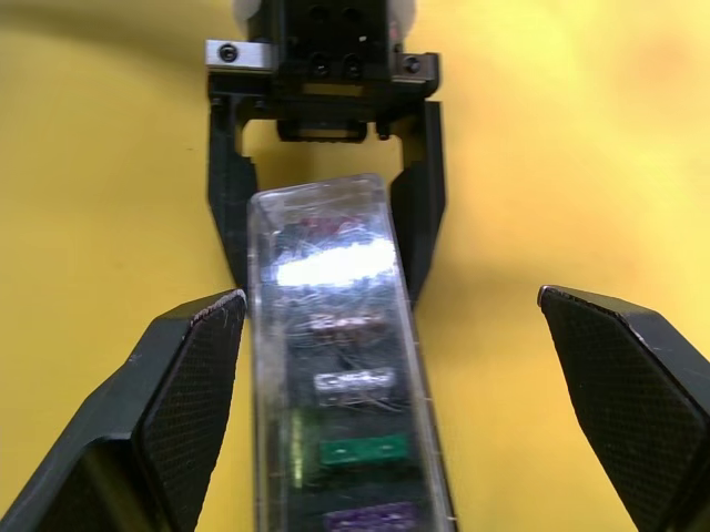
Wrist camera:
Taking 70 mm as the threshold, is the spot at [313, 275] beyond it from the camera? Yes.
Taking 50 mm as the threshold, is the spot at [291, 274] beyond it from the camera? Yes.
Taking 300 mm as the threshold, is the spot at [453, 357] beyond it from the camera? No.
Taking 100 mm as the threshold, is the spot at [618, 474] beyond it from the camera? No.
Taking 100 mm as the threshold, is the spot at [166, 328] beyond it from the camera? No.
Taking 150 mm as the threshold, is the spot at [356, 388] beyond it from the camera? No.
